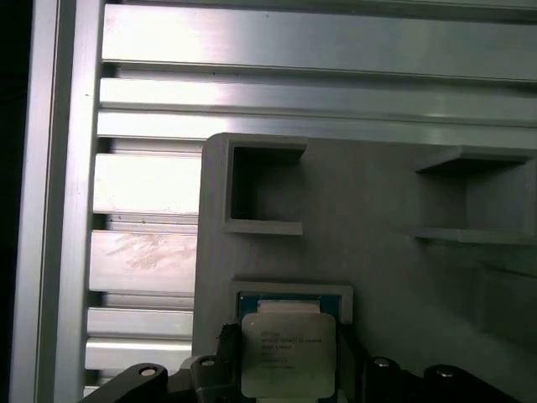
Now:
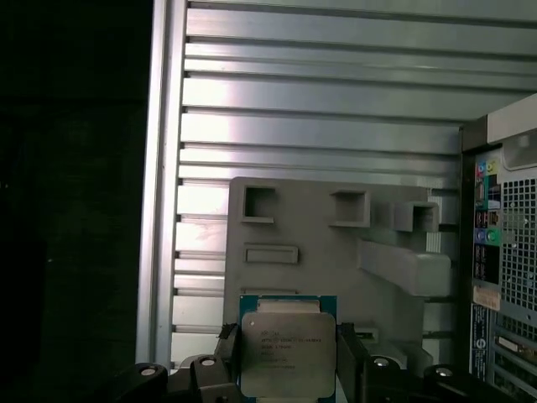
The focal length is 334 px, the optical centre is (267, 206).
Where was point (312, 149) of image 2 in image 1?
[373, 78]
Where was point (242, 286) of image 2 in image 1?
hidden
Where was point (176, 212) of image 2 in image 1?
[92, 208]
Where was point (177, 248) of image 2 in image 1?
[93, 284]
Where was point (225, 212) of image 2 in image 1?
[193, 209]
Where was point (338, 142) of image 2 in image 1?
[426, 65]
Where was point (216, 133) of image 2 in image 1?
[176, 47]
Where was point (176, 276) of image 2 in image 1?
[90, 344]
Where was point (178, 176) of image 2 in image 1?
[96, 135]
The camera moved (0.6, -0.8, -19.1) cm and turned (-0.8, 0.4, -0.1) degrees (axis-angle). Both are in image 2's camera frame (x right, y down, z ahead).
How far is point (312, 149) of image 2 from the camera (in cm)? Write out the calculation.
Same point in image 1: (373, 78)
Lens distortion: small
Corrected for the turn = (373, 78) rotated by (0.8, -0.4, 0.1) degrees = (371, 73)
Disparity in y = 73 - 149 = -76 px
Pixels from centre = 73 - 206 = -133 px
Depth = (focal length · move down - pixels from centre · move ahead) / disparity = (334 · (-0.8) - (-133) · (-19.1)) / (-76) = (-267.2 - 2540.3) / (-76) = -2807.5 / (-76) = 36.9 cm
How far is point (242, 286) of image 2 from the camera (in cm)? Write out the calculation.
Same point in image 1: hidden, so can't triangulate
Depth ≈ 35.3 cm
